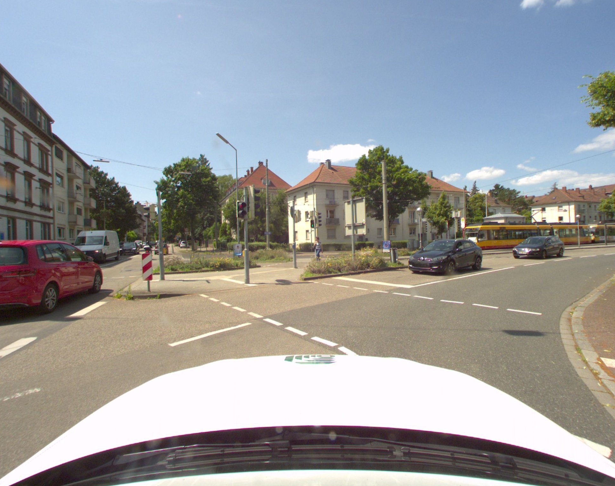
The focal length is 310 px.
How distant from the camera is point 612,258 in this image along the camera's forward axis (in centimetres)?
1991

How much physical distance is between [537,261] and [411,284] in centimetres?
1335

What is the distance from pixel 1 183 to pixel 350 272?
81.2 feet

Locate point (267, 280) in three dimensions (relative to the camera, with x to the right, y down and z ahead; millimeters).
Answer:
(-1470, 1337, 11451)

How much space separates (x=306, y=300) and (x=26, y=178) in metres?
29.2

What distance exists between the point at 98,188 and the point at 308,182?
34431 mm

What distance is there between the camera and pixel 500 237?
37000 mm

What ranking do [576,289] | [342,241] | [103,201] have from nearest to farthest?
[576,289], [342,241], [103,201]

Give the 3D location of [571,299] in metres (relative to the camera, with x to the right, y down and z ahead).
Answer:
(6.23, 1.31, 7.37)

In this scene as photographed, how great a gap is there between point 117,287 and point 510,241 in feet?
138

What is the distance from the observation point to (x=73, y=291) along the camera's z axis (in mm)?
7641

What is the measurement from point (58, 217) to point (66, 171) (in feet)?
24.5

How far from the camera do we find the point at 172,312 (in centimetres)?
651

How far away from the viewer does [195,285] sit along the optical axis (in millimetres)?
10314

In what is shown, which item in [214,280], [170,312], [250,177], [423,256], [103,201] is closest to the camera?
[170,312]

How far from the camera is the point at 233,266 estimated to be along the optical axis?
51.8 feet

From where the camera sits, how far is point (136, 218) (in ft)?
190

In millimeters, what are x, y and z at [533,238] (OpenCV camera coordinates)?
(16515, -326, 22669)

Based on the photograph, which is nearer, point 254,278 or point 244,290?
point 244,290

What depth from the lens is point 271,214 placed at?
130 ft

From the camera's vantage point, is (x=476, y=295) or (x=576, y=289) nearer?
(x=476, y=295)

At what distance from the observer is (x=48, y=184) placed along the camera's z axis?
2873 centimetres

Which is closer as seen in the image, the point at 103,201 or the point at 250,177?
the point at 103,201
